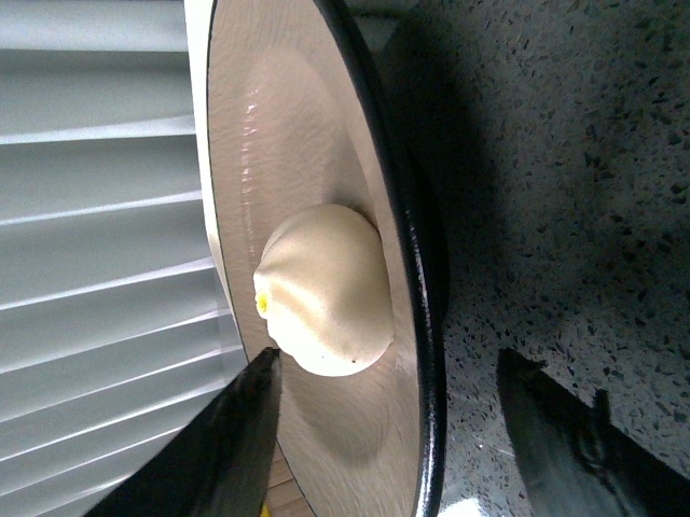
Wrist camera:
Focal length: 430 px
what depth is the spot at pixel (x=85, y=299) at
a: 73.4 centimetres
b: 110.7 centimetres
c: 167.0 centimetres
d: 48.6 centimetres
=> a
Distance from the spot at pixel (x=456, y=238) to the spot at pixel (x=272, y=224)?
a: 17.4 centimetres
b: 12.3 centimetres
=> b
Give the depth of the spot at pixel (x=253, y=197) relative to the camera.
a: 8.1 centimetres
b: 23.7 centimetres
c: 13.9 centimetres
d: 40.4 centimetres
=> b
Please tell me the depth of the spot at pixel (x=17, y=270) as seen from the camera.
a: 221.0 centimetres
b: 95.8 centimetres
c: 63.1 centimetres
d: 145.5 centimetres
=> c
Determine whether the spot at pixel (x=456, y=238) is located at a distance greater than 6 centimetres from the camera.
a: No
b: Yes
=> b
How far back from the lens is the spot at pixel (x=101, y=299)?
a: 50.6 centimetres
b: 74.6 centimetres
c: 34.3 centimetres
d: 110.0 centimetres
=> b
